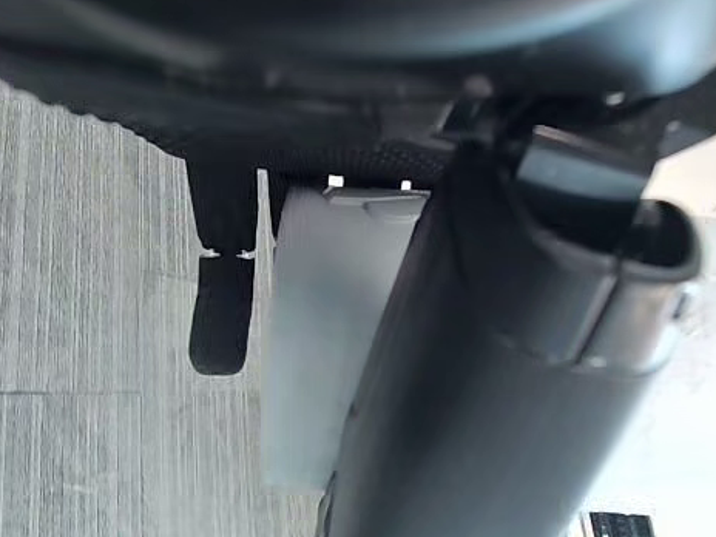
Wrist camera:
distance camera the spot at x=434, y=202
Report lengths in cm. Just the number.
6.1

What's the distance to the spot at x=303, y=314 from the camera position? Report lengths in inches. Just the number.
3.6

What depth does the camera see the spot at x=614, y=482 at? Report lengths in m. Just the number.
0.088

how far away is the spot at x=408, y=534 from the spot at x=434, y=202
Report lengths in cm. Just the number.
4.7

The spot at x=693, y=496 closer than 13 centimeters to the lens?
yes

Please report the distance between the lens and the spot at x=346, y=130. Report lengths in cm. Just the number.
5.7

